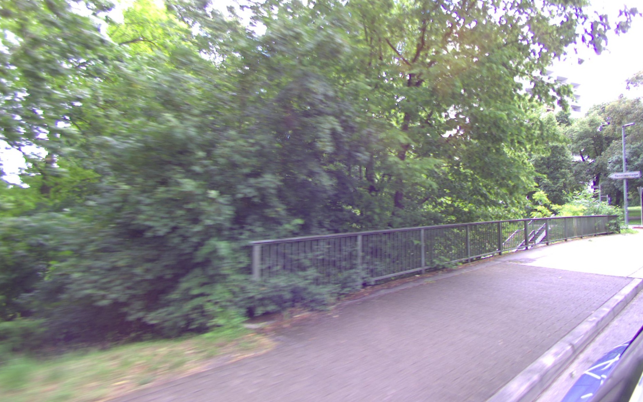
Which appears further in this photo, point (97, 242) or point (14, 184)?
point (14, 184)

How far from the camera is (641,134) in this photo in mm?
38052

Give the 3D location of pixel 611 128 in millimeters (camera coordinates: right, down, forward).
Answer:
(32311, -7825, 38881)

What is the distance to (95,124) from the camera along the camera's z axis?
708cm

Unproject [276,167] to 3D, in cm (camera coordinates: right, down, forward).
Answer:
(-69, -51, 534)

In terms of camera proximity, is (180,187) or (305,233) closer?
(180,187)

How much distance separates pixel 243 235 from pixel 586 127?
169 ft

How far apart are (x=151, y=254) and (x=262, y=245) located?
5.80 ft

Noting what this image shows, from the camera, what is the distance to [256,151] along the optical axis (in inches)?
186

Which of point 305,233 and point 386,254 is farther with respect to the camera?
point 386,254

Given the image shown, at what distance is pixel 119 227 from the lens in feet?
18.2

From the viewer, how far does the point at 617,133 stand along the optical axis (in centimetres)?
4494

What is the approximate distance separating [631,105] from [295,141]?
45529 mm

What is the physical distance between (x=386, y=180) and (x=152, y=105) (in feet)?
16.9

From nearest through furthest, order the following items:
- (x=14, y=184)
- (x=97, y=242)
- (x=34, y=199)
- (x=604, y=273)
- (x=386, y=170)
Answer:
(x=97, y=242)
(x=386, y=170)
(x=604, y=273)
(x=34, y=199)
(x=14, y=184)

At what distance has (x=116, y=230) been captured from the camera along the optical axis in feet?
18.2

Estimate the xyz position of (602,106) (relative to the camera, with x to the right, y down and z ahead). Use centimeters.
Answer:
(3795, -1233, 4704)

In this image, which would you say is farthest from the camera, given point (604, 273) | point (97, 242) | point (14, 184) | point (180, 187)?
point (14, 184)

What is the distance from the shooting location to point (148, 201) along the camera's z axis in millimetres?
4526

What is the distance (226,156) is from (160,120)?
2.93 ft

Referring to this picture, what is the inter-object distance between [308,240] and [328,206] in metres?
1.67

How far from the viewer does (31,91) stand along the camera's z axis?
5.99m

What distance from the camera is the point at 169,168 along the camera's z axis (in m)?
5.19
